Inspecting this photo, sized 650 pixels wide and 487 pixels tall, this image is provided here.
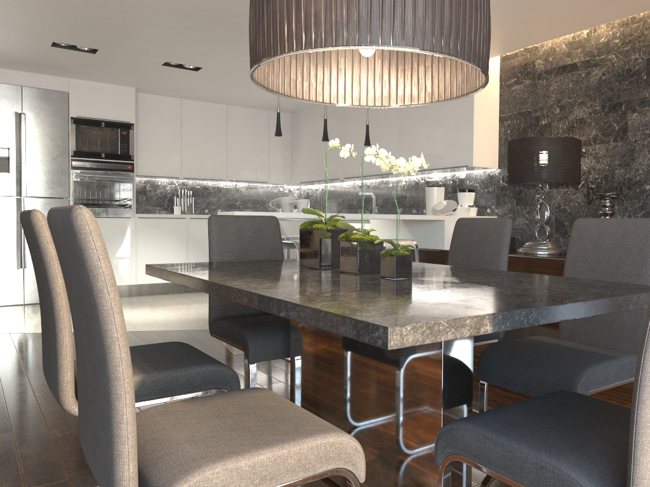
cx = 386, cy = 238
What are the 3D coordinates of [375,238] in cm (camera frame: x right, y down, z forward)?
(-4, 0, 194)

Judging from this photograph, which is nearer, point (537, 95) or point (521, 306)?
point (521, 306)

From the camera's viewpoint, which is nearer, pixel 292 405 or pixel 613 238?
pixel 292 405

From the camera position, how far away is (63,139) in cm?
621

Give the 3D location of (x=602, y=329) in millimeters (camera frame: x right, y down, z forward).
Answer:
(834, 354, 2160)

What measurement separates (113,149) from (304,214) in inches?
140

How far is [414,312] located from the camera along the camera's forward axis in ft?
3.67

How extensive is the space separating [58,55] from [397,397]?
5338 mm

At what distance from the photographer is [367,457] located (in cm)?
181

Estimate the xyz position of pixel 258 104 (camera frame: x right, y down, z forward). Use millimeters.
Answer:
(-1726, -1800, 7515)

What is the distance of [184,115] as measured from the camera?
23.7 feet

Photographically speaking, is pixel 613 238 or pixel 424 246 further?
pixel 424 246

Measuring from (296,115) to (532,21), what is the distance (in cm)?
442

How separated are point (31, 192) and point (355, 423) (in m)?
5.70

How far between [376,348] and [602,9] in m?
3.44

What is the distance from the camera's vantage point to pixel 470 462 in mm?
1249

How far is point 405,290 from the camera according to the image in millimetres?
1466

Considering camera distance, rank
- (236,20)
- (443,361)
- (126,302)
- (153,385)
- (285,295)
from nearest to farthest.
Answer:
(285,295)
(443,361)
(153,385)
(236,20)
(126,302)

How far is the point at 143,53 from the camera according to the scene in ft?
17.3

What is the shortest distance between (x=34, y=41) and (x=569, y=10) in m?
4.53

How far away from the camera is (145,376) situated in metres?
1.62

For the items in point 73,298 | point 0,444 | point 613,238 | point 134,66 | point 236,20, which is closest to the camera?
point 73,298

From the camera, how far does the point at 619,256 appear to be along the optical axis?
213 cm
